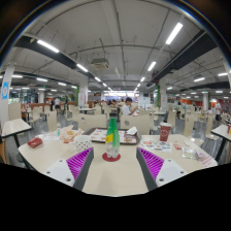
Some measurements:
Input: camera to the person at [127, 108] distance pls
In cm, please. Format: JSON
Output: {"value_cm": 278}
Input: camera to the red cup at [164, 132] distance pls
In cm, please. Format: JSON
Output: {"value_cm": 56}
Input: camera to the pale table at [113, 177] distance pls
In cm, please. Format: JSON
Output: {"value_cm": 27}
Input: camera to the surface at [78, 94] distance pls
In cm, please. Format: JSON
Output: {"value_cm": 700}
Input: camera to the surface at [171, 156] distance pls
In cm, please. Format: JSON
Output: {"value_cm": 37}
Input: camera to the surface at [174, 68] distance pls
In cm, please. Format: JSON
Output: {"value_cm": 340}
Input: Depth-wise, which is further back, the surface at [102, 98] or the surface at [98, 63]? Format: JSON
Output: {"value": "surface at [102, 98]"}
